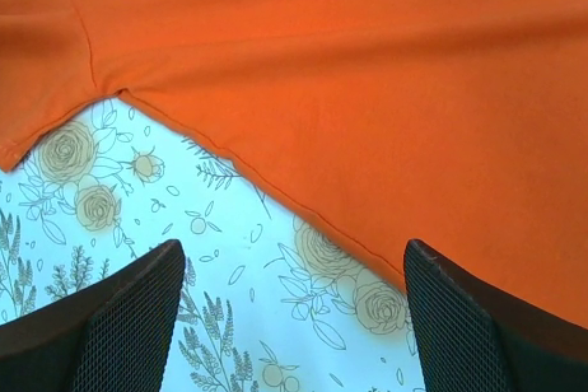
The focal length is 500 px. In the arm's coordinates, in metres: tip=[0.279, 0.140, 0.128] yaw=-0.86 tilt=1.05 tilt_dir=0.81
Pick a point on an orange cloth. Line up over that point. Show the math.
Orange cloth: at (453, 61)
Spot straight below the gripper: (333, 261)
Gap right in the image: about 0.065 m
Gap up in the image: about 0.103 m
Image right, in the arm's axes = (cos(yaw), sin(yaw)) = (cos(-0.86), sin(-0.86)) = (0.652, -0.758)
Image up, in the arm's axes = (-sin(yaw), cos(yaw)) = (0.758, 0.652)
Move = gap right * image right + gap up * image up = 0.065 * (0.652, -0.758) + 0.103 * (0.758, 0.652) = (0.120, 0.018) m
New position = tip + move = (0.279, 0.140) + (0.120, 0.018) = (0.399, 0.158) m
Distance to move = sqrt(0.120^2 + 0.018^2) = 0.121 m
Lined up to begin with (within 0.02 m)? 0.121 >= 0.02, so no
